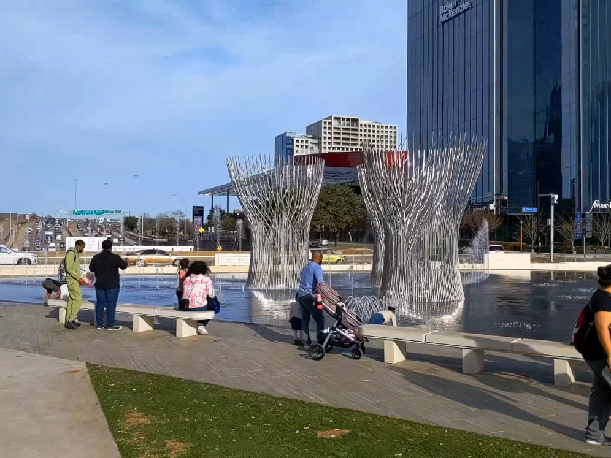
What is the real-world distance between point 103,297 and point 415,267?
275 inches

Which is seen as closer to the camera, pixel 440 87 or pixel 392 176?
pixel 392 176

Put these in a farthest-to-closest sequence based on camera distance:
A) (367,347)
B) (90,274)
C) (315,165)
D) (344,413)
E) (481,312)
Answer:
(315,165), (481,312), (90,274), (367,347), (344,413)

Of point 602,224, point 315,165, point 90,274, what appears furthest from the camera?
point 602,224

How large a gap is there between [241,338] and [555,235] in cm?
5815

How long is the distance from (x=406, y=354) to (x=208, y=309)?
3.26m

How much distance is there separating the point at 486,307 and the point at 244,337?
23.7ft

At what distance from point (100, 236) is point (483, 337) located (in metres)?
60.9

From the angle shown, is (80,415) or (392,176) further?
(392,176)

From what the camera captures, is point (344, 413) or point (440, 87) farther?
point (440, 87)

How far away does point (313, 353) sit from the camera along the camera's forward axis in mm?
8031

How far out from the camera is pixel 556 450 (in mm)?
4627

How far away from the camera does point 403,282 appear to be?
14.1 meters

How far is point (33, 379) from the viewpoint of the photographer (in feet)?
22.7

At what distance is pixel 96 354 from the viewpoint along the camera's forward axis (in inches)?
334

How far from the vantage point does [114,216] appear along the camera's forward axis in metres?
73.9

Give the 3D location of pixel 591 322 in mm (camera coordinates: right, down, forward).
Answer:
(2190, 716, 4814)

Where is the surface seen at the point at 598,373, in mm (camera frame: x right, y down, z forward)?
(2252, 1114, 4826)

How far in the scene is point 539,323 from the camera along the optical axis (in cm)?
1223

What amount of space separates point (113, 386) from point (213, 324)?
4543 millimetres

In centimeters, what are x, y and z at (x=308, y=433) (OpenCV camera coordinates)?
(2, 163, 500)

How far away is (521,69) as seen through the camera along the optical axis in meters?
62.3

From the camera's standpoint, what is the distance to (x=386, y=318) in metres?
9.01
